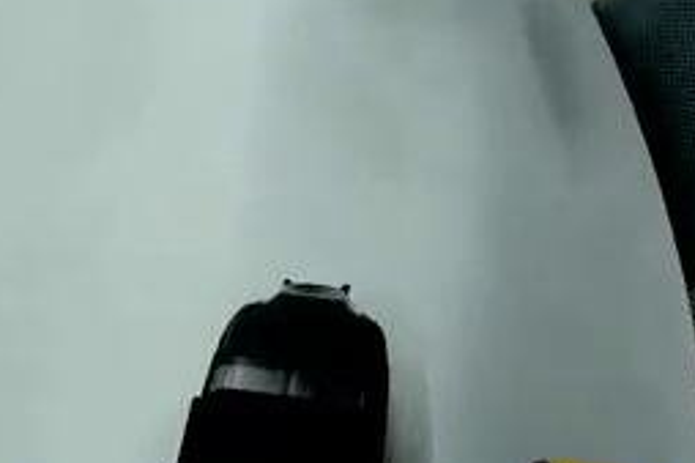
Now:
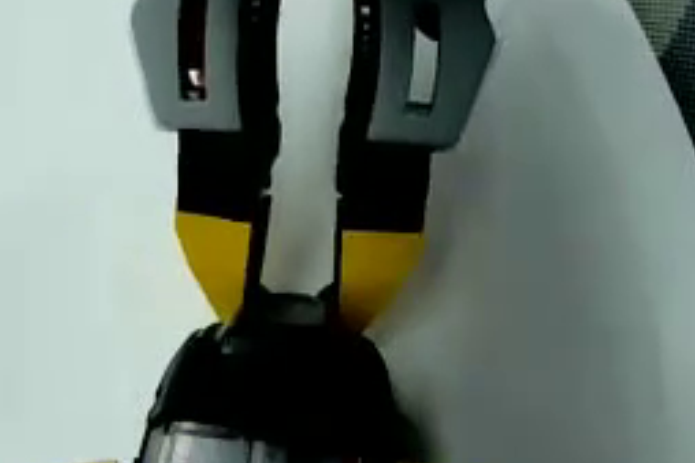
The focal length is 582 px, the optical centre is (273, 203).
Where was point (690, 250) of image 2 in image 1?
[655, 287]
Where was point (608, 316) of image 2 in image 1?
[577, 335]
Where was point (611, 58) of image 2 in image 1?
[600, 121]
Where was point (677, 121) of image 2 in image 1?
[653, 178]
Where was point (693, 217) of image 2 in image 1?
[660, 260]
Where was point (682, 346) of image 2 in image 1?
[641, 366]
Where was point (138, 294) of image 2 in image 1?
[187, 288]
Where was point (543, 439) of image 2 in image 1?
[515, 430]
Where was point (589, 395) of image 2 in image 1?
[557, 398]
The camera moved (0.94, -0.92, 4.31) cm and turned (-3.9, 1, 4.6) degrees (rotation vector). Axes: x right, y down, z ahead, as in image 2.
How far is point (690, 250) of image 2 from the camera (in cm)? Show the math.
In image 1: (655, 287)
Lens distortion: too large to triangulate
Depth by eye ~ 18.4 cm
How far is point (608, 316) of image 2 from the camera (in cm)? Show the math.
In image 1: (577, 335)
Lens distortion: too large to triangulate
Depth by eye ~ 17.7 cm
